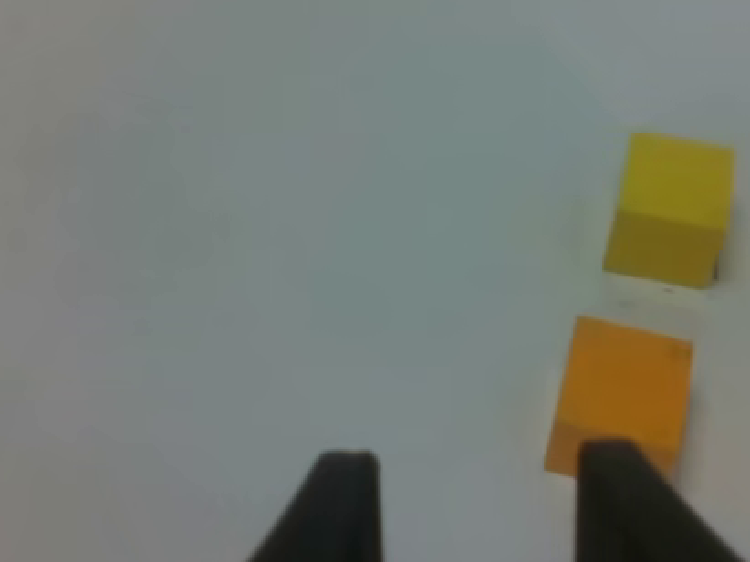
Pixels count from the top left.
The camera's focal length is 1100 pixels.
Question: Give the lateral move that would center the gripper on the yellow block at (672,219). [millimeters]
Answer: right by 88

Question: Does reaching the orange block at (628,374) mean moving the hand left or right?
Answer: right

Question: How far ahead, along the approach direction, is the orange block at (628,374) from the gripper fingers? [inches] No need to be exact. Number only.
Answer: 9

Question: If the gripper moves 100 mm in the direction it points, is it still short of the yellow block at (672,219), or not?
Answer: Yep

